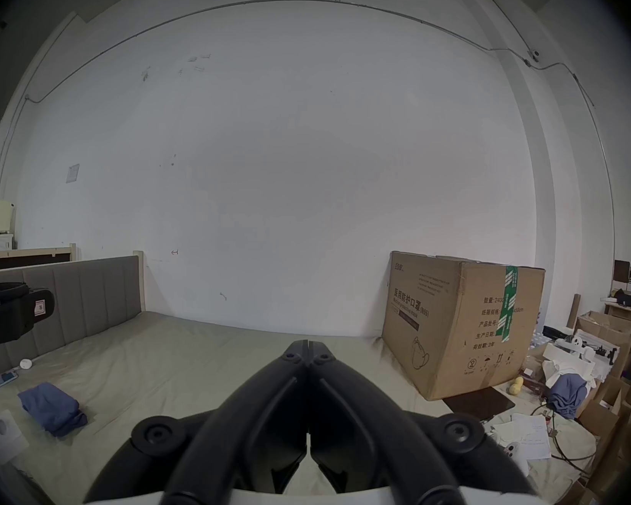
Depth of the surface at 425,370 from the viewer? Round it. Tell me briefly.
26 in from the camera.
How far off is the surface at 493,197 from whoever took this picture? Round it. Tell me briefly.
Roughly 46 in from the viewpoint.
Tell me how far it is between the surface at 337,255 and the surface at 215,218. Round it. Answer in a sentence.
The distance is about 28 in.
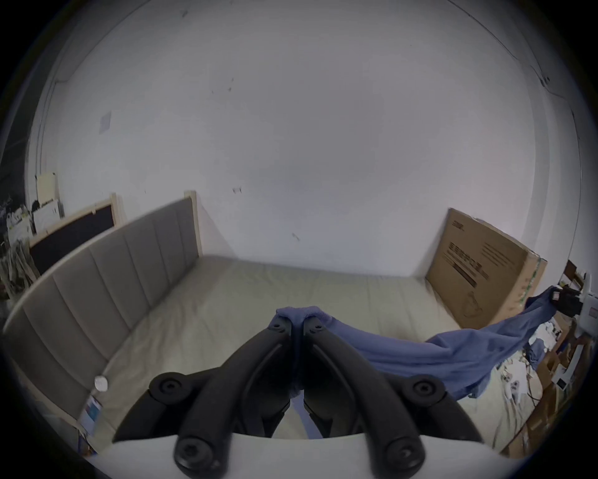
Depth of the surface at 217,269 from the viewer? Round it. Tell me briefly.
35 in from the camera.
How far off is the surface at 313,332 from whoever took this picture? Round it. Tell me briefly.
Roughly 3 in from the viewpoint.
Tell me how far it is between the surface at 313,332 and the surface at 430,166. Round it. Answer in a sentence.
The distance is about 43 in.
